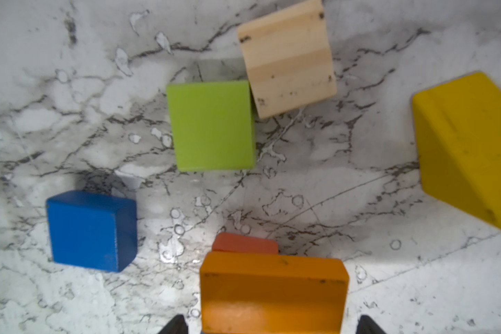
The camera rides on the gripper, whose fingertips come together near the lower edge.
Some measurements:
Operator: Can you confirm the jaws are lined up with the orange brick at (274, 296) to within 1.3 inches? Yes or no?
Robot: Yes.
